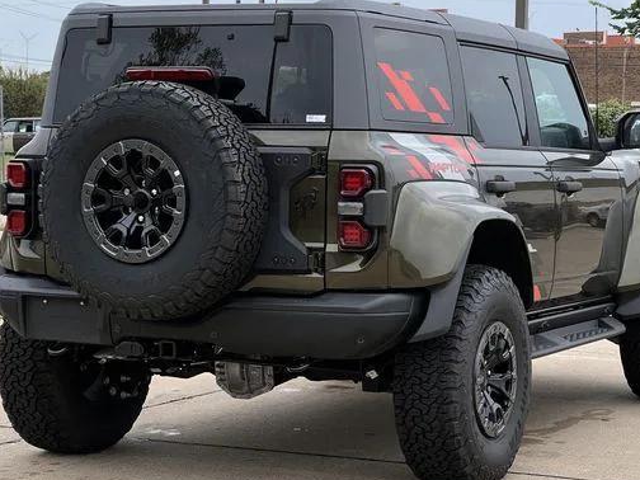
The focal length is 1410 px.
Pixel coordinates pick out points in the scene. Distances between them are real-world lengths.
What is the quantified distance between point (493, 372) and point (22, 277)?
1.99m

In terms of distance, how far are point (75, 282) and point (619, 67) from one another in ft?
199

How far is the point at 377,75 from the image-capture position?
219 inches

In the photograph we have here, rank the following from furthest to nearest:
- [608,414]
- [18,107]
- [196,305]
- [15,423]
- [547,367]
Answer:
[18,107] → [547,367] → [608,414] → [15,423] → [196,305]

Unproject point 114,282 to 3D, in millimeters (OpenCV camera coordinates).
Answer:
(-763, 158, 5273)

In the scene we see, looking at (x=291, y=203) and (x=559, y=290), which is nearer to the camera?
(x=291, y=203)

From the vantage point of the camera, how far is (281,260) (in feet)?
17.5

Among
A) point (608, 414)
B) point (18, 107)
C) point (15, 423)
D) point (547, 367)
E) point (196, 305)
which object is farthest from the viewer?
point (18, 107)

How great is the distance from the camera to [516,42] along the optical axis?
690 centimetres

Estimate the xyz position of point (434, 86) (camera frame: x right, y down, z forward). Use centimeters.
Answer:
(49, -65, 595)

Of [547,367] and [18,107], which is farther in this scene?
[18,107]

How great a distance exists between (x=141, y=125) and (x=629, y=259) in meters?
3.24

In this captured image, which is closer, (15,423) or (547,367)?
(15,423)

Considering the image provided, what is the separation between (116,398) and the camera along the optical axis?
6439 mm

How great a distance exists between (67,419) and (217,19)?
185cm

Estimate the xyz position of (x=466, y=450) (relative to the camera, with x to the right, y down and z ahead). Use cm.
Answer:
(56, 81, 543)

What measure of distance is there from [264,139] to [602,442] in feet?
7.79

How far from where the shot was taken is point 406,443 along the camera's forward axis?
17.9 ft

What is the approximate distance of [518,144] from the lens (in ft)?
21.7

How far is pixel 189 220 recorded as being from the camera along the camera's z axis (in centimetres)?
517

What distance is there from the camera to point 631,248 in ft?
24.5

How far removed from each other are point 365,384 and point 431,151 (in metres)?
0.97

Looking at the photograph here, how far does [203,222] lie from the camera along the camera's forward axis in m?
5.14
